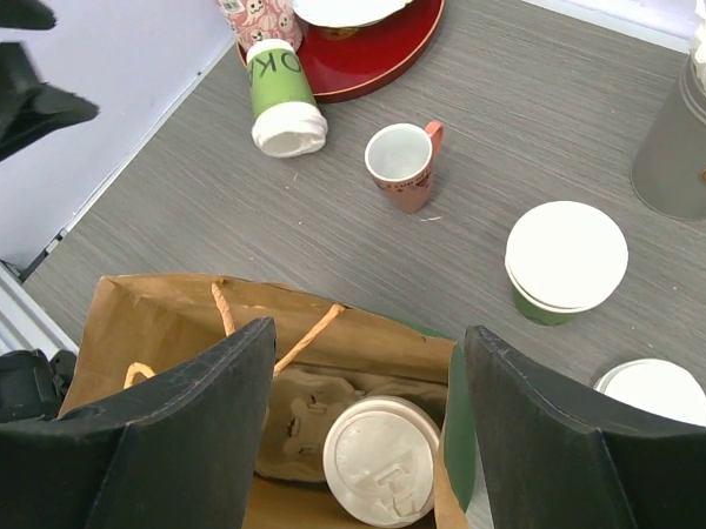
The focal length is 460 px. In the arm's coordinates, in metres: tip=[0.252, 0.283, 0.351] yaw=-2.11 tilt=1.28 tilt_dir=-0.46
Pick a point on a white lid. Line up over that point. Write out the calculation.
White lid: pixel (383, 441)
Where the gripper would land: (448, 428)
Error right in the image ~ -0.035 m
Error up in the image ~ -0.021 m
Image right, in the arm's axes = (cos(yaw), sin(yaw)) = (cos(-2.11), sin(-2.11)) = (-0.513, -0.858)
Image up, in the arm's axes = (-sin(yaw), cos(yaw)) = (0.858, -0.513)
Move = error right * image right + error up * image up = -0.035 * (-0.513, -0.858) + (-0.021) * (0.858, -0.513) = (0.000, 0.041) m
Target = tip + move = (0.252, 0.283) + (0.000, 0.041) = (0.252, 0.324) m
Distance to move = sqrt(0.000**2 + 0.041**2) = 0.041 m
Lined up before moving (within 0.02 m)? 0.041 >= 0.02, so no
